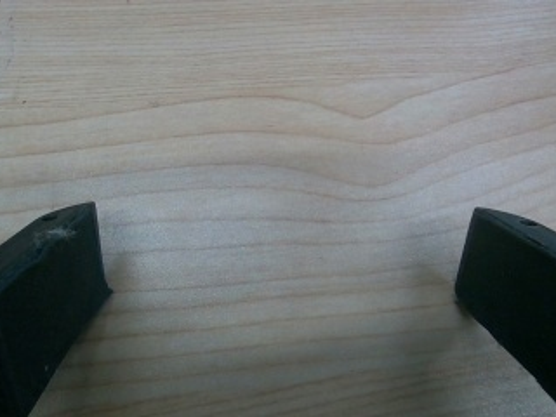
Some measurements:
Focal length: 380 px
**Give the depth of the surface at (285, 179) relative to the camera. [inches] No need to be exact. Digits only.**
4

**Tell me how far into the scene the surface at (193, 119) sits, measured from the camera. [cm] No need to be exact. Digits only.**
12

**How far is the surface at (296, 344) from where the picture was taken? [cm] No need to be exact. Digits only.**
9

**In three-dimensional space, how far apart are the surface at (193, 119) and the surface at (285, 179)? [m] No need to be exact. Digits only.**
0.04

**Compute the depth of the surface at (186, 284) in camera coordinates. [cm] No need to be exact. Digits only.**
10

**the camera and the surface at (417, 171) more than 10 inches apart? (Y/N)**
N

